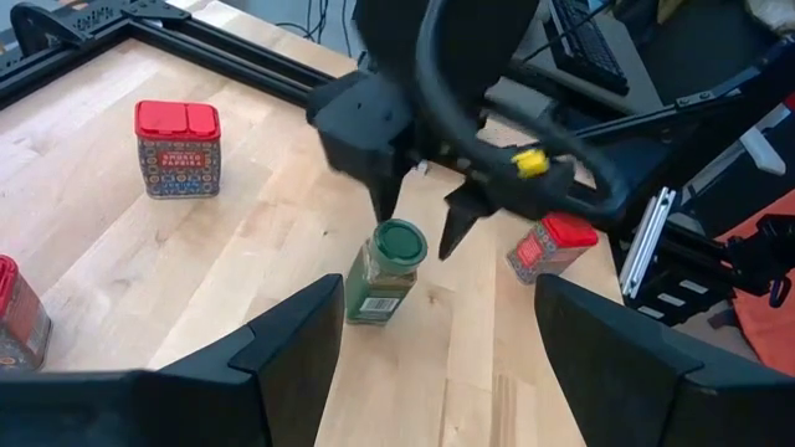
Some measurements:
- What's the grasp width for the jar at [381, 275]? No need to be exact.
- 5 cm
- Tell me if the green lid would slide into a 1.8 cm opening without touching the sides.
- nope
